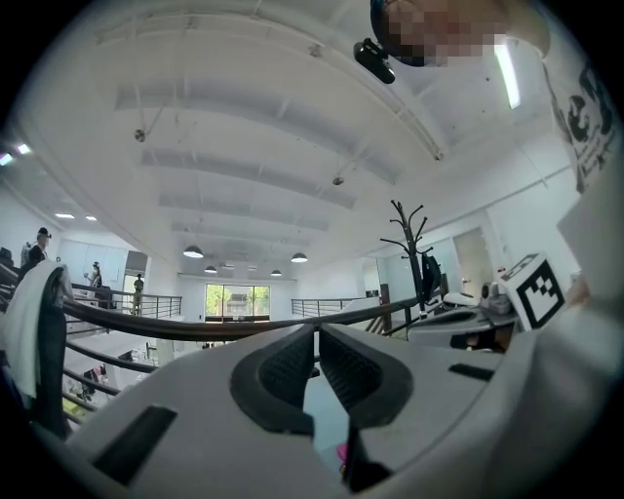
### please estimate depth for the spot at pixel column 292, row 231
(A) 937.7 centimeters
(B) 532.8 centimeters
(B) 532.8 centimeters

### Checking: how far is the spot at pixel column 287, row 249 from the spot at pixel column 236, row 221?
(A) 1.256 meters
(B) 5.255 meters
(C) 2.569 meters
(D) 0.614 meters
(C) 2.569 meters

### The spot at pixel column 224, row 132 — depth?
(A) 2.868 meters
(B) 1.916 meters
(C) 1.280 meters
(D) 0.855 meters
(B) 1.916 meters

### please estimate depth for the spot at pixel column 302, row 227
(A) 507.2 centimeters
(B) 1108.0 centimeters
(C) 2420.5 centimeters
(A) 507.2 centimeters

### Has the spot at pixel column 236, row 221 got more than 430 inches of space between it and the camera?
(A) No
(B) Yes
(A) No

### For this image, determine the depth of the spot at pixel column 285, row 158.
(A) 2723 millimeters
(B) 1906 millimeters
(A) 2723 millimeters

